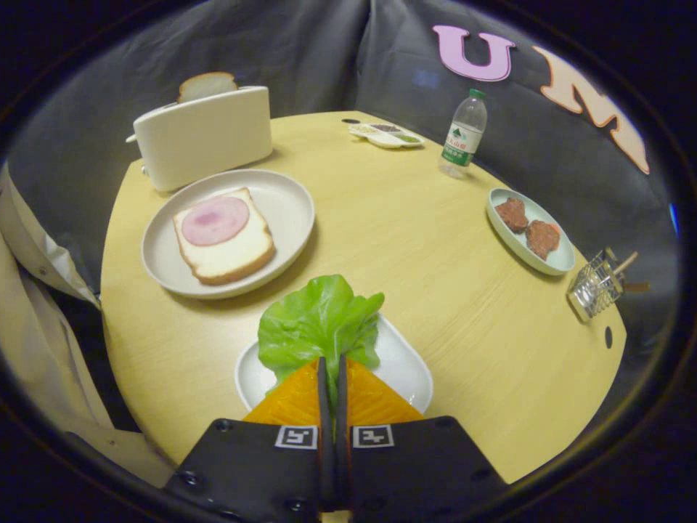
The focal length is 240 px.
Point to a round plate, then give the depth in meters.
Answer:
[290,211], 0.272 meters

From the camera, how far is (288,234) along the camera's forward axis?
0.251 metres

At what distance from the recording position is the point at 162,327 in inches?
6.76

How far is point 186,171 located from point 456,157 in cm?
46.4

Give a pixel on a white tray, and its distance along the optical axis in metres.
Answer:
(406, 366), 0.167 metres

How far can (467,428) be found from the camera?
143 mm

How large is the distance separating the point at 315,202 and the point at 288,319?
20.9 cm

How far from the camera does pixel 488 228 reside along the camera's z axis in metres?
0.328

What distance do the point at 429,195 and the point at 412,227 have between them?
10.4 cm

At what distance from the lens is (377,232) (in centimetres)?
28.5

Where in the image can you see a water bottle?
(465, 134)

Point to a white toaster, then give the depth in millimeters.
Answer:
(204, 137), 254 millimeters

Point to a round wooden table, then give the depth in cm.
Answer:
(432, 240), 28.9 cm

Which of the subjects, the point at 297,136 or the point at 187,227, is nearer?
the point at 187,227

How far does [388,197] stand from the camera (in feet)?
1.103

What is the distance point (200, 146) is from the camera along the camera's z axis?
10.30 inches

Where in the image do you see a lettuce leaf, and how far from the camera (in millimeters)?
(316, 323), 150 millimeters

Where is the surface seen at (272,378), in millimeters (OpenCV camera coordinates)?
(-57, 102, 153)

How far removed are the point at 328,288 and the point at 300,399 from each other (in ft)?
0.296

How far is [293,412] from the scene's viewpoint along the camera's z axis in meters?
0.080

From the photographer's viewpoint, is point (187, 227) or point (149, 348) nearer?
point (149, 348)

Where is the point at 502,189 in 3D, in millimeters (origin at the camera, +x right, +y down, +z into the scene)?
(294, -160, 364)

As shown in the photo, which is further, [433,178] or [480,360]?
[433,178]
